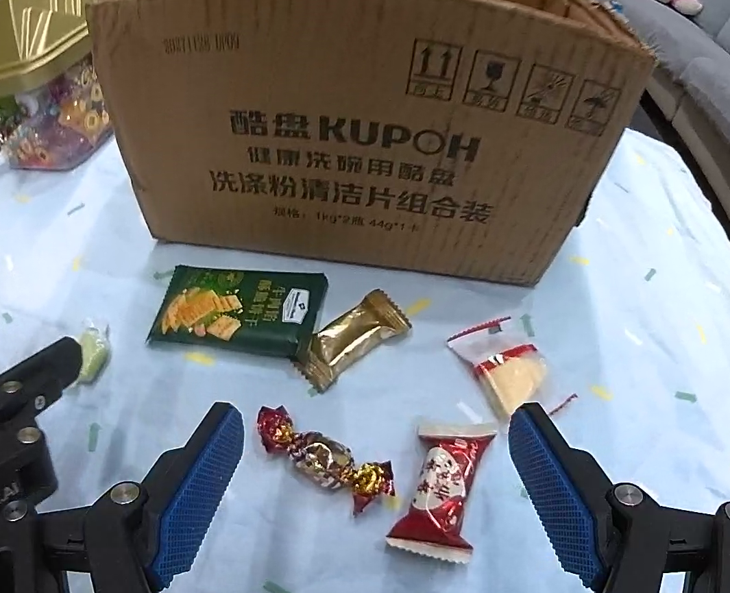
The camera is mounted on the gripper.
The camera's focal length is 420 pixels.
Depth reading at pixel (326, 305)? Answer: approximately 218 mm
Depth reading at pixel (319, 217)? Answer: approximately 204 mm
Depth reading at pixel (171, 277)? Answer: approximately 222 mm
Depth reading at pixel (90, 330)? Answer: approximately 190 mm
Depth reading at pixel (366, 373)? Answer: approximately 199 mm
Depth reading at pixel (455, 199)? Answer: approximately 183 mm
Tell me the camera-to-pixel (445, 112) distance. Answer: approximately 147 mm
